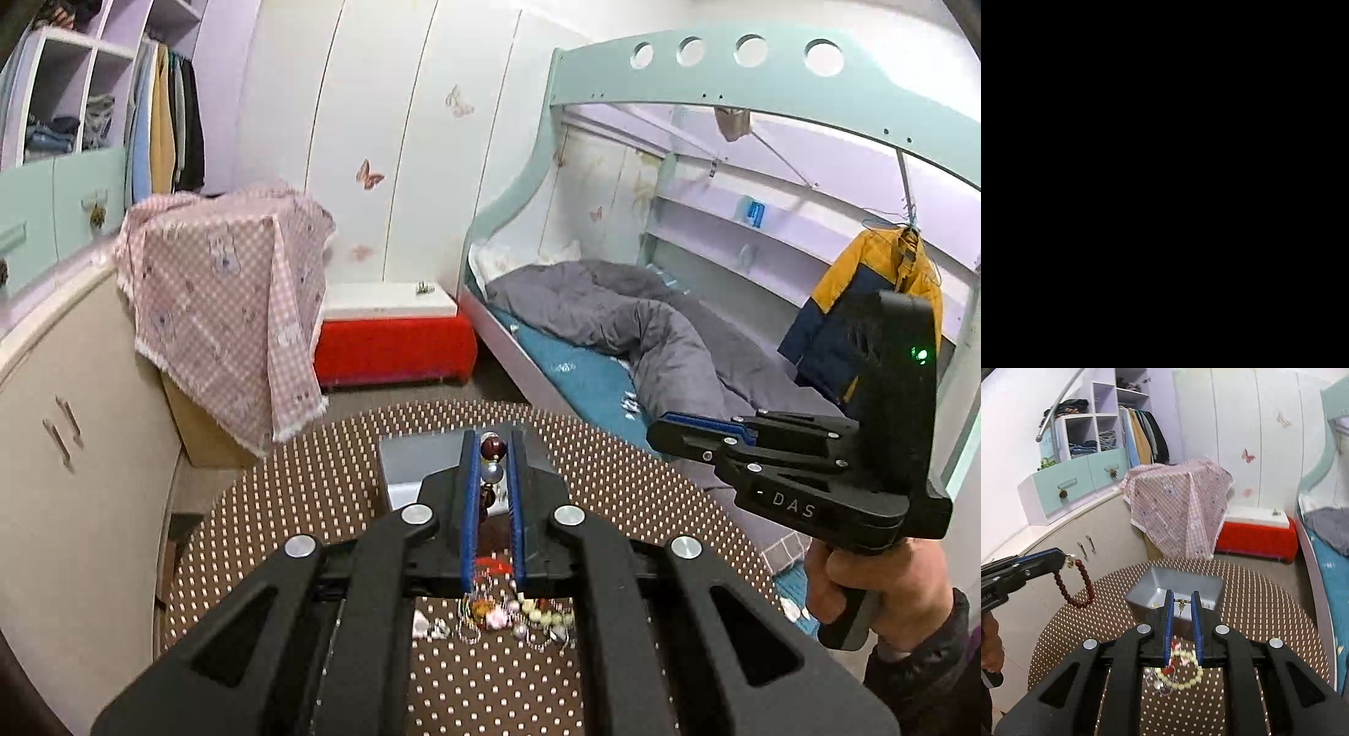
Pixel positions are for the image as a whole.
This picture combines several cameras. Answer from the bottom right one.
Depth estimate for the grey tray at (1204, 585), please.
A. 300 millimeters
B. 628 millimeters
A. 300 millimeters
Report the depth value at the dotted table at (1267, 623).
A. 250 millimeters
B. 484 millimeters
A. 250 millimeters
what depth is the spot at (1247, 553) at
A. 760 millimeters
B. 2589 millimeters
C. 1402 millimeters
C. 1402 millimeters
